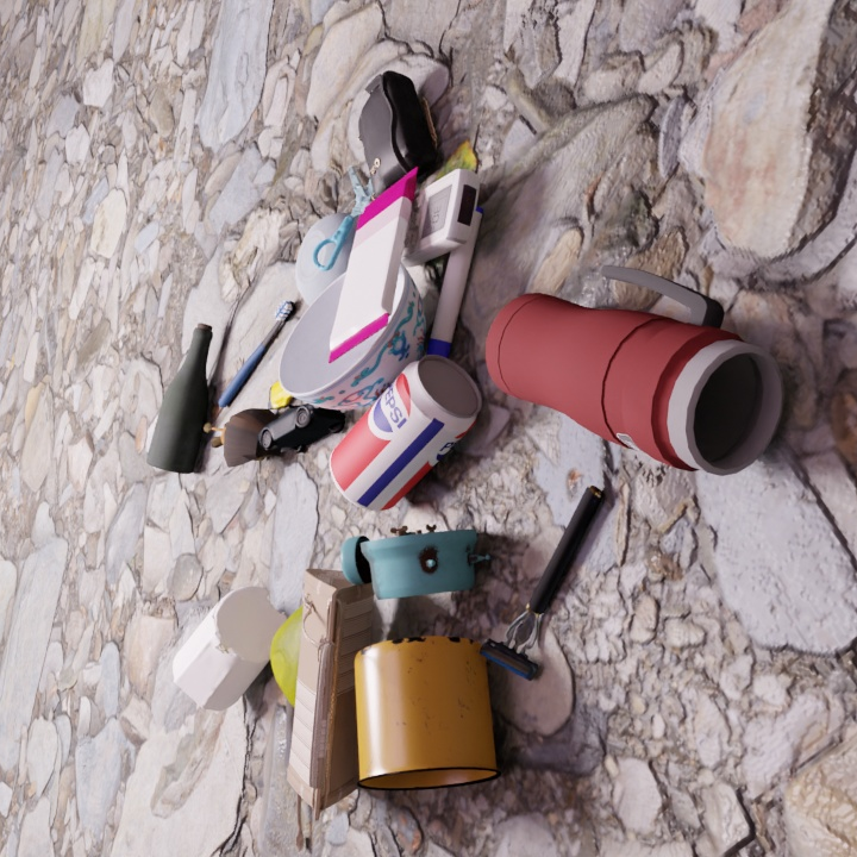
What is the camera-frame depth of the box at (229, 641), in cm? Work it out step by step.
Opposite edges: (268, 591), (184, 693)
True size parallel to the image plane ≈ 12.7 cm
Size in the image = sqrt((268 - 184)^2 + (693 - 591)^2) = 132 px
Focal length ≈ 1090 px
Distance from the camera = focal length * true size / size in the image = 1090 * 12.7 / 132 = 104.9 cm
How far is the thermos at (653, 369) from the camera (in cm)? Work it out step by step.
Opposite edges: (499, 311), (778, 426)
True size parallel to the image plane ≈ 19.1 cm
Size in the image = sqrt((778 - 499)^2 + (426 - 311)^2) = 302 px
Distance from the camera = focal length * true size / size in the image = 1090 * 19.1 / 302 = 68.9 cm
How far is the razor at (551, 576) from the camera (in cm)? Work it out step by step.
Opposite edges: (594, 486), (506, 669)
True size parallel to the image plane ≈ 14.1 cm
Size in the image = sqrt((594 - 506)^2 + (669 - 486)^2) = 203 px
Distance from the camera = focal length * true size / size in the image = 1090 * 14.1 / 203 = 75.7 cm
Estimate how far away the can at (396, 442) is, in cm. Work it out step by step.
Opposite edges: (464, 369), (346, 498)
True size parallel to the image plane ≈ 14.2 cm
Size in the image = sqrt((464 - 346)^2 + (498 - 369)^2) = 175 px
Distance from the camera = focal length * true size / size in the image = 1090 * 14.2 / 175 = 88.4 cm
